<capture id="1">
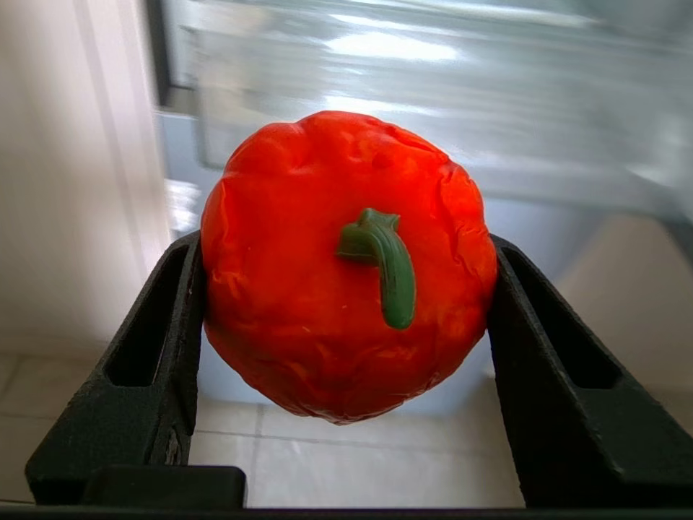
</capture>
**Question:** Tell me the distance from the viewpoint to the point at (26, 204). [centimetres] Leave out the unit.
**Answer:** 74.6

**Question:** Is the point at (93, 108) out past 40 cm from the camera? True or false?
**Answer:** true

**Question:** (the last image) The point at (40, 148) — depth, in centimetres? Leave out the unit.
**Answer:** 66.8

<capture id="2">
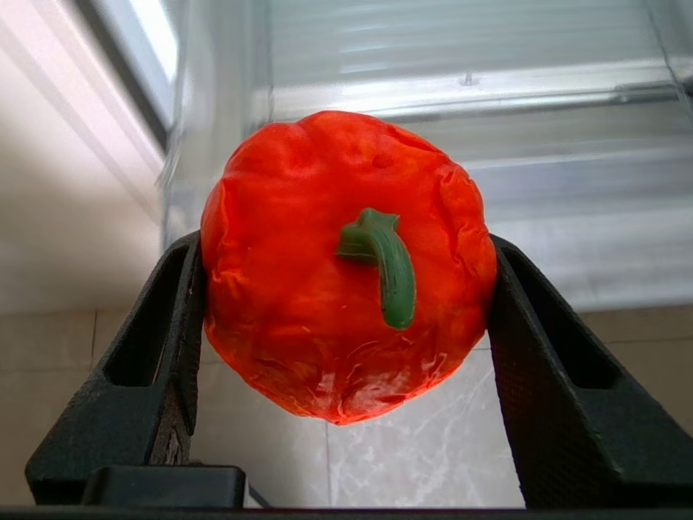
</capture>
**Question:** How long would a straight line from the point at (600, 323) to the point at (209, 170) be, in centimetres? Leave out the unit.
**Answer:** 113.5

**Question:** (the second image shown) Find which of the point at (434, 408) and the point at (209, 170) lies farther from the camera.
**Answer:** point at (434, 408)

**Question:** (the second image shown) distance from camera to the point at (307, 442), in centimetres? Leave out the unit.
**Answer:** 111.6

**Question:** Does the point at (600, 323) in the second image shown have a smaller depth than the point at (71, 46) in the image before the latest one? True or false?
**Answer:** false

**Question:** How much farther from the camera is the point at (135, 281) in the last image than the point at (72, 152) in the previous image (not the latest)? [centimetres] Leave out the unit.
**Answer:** 33.9

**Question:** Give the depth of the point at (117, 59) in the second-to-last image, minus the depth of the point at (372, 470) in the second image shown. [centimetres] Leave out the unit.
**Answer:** -51.9

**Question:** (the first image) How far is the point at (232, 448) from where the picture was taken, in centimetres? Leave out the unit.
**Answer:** 104.5

